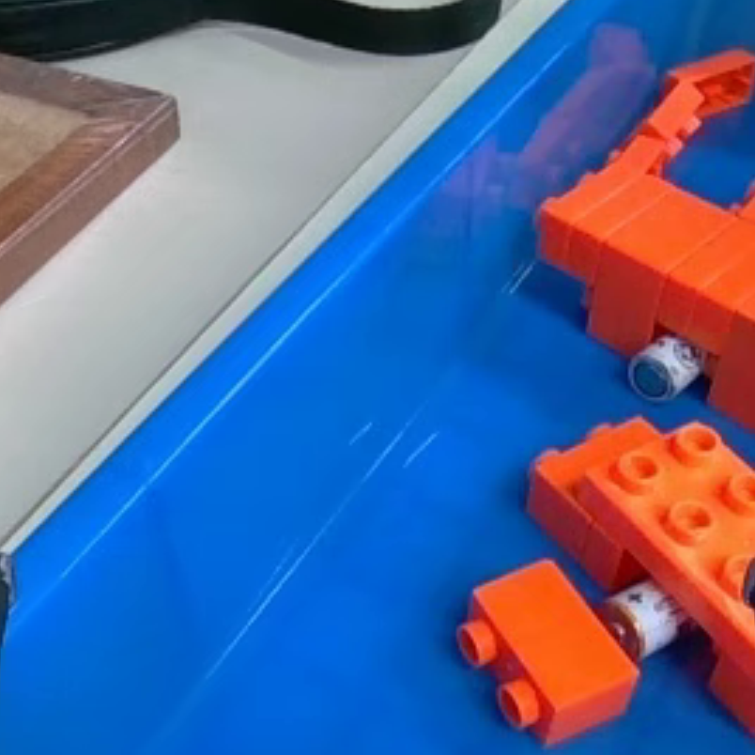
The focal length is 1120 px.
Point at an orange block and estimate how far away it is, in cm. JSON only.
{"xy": [564, 674], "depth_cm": 19.5}
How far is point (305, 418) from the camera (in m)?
0.210
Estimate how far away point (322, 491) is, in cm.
22.8
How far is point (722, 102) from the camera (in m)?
0.328
